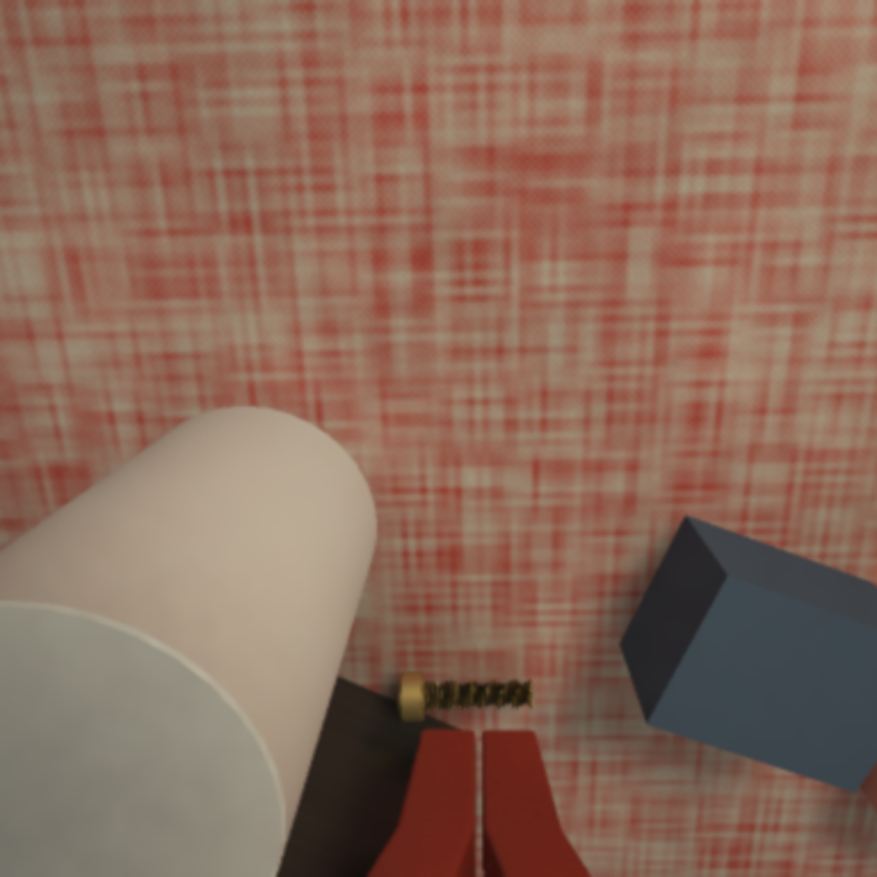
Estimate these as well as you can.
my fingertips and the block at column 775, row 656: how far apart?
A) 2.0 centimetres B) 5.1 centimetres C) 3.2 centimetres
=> B)
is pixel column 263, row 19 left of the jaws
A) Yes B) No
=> A)
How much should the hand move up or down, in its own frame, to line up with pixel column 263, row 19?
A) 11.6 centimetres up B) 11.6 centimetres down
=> A)
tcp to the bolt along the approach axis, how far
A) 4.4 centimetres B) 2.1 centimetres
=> B)
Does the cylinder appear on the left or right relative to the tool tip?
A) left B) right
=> A)
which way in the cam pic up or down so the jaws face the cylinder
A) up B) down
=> A)
